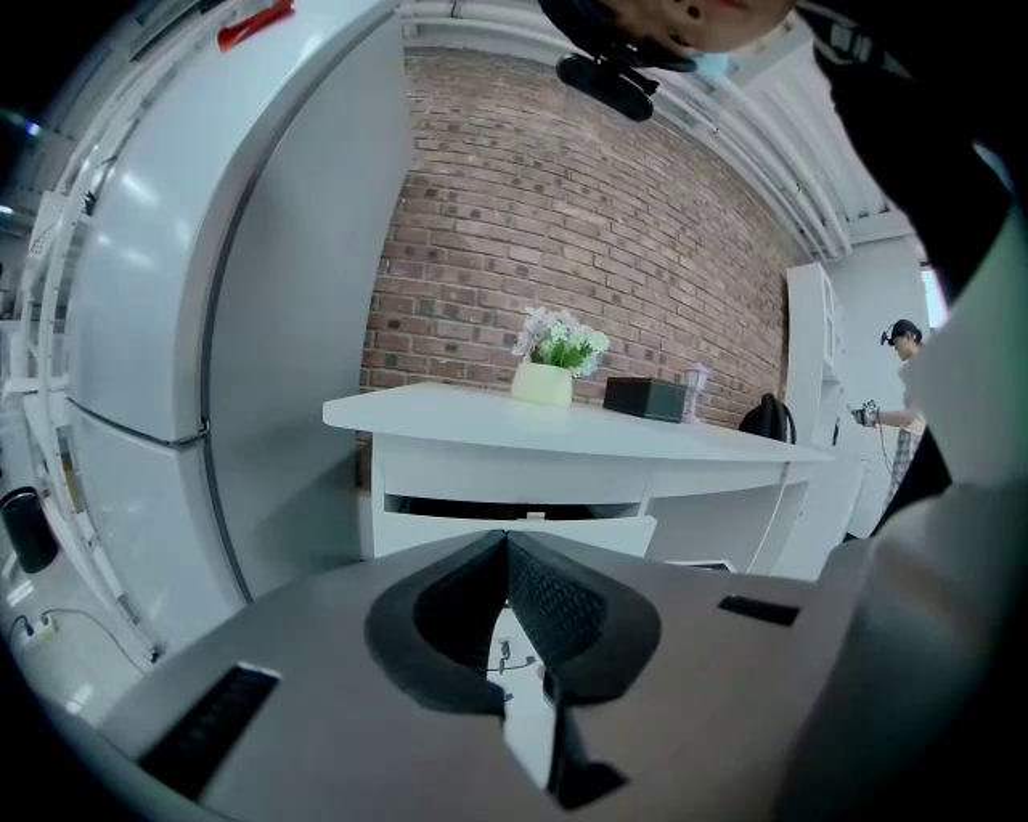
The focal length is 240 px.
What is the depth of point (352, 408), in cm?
16.3
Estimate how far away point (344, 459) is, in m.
0.593
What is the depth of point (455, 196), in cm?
65.0
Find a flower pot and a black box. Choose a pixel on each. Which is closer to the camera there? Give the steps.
Flower pot: at (548, 378), depth ≈ 46.4 cm
Black box: at (646, 397), depth ≈ 53.4 cm
Compare the depths: 46.4 < 53.4
Closer to the camera: flower pot
